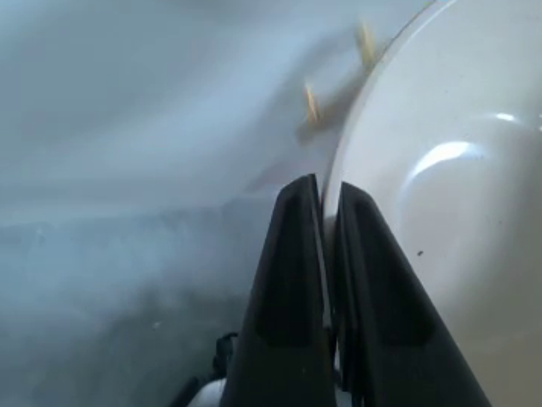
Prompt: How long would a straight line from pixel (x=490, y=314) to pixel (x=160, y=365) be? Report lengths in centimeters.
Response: 77 cm

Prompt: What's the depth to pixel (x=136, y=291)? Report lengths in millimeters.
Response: 857 mm

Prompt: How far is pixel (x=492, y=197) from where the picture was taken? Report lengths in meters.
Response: 0.16 m

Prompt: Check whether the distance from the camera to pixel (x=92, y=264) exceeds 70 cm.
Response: yes

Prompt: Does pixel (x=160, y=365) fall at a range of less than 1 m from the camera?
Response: yes

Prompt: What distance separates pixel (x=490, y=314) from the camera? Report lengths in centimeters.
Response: 16 cm

